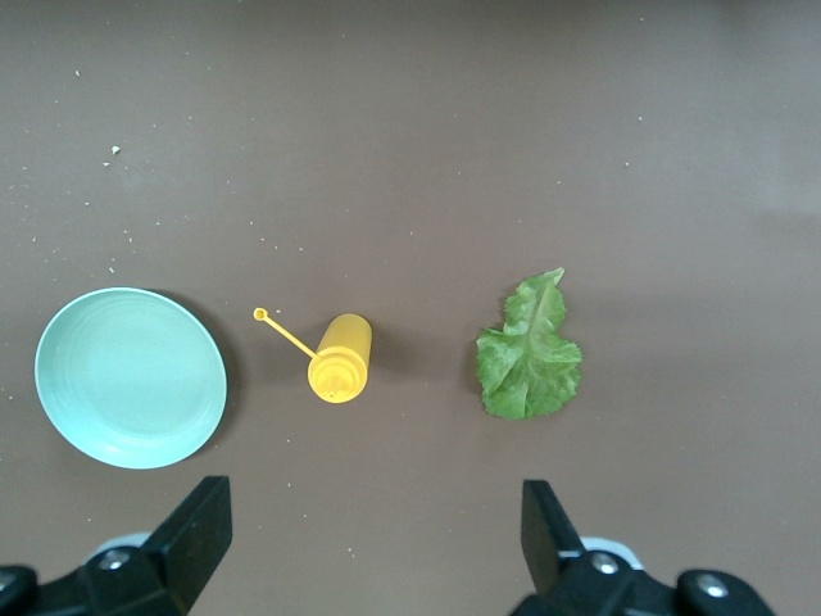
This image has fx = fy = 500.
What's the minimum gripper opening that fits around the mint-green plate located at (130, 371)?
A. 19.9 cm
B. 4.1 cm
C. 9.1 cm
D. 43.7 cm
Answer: A. 19.9 cm
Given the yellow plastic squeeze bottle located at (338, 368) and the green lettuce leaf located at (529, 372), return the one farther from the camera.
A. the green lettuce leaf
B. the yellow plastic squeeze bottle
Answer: A. the green lettuce leaf
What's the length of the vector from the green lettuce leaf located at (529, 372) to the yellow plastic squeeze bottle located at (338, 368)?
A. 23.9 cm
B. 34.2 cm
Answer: A. 23.9 cm
